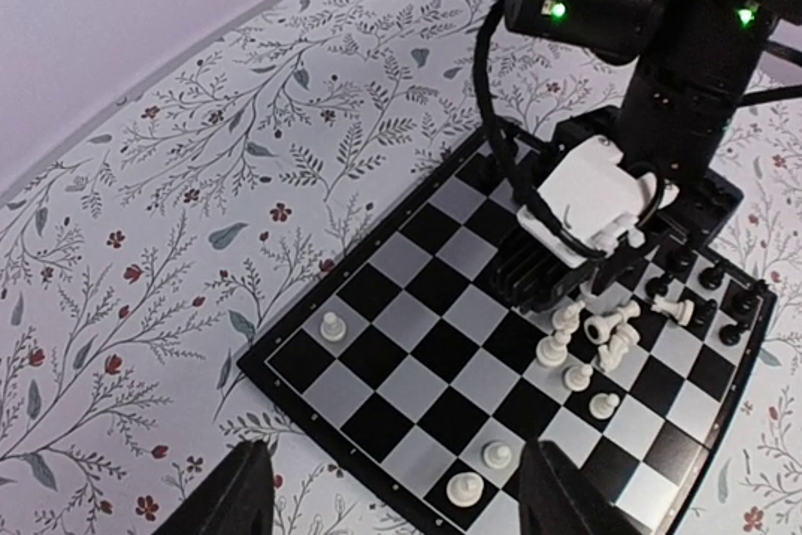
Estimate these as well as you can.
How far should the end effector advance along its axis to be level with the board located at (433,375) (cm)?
16.1

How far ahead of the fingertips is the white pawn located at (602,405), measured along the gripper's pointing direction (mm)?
133

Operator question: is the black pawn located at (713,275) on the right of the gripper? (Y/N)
Y

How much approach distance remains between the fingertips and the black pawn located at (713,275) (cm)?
20.3

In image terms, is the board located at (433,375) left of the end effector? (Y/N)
N

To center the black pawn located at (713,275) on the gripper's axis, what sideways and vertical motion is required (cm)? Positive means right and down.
(22.9, 9.3)

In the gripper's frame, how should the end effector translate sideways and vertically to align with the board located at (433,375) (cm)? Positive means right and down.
(2.3, 13.1)

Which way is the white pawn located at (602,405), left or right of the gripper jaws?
right

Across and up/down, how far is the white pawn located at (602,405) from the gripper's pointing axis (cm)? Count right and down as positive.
(12.4, 13.6)

